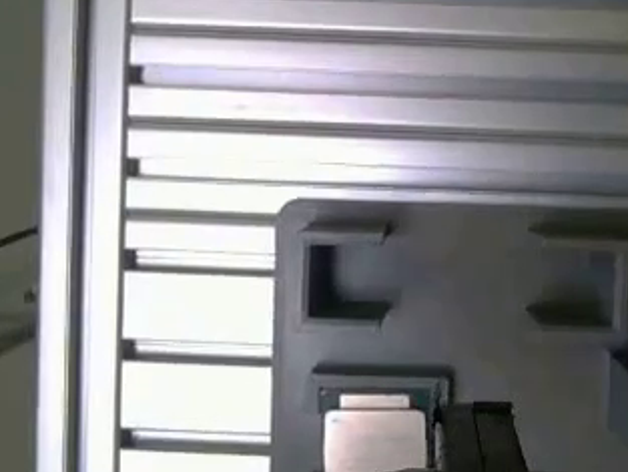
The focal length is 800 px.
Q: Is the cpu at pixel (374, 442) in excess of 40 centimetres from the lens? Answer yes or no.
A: no
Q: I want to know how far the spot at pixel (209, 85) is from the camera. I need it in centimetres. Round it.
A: 35 centimetres
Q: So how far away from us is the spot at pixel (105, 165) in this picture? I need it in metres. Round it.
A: 0.35 metres
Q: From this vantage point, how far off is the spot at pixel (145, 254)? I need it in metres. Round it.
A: 0.36 metres
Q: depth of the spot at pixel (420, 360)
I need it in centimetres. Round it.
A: 34 centimetres
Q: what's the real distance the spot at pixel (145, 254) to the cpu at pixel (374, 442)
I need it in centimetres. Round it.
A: 13 centimetres
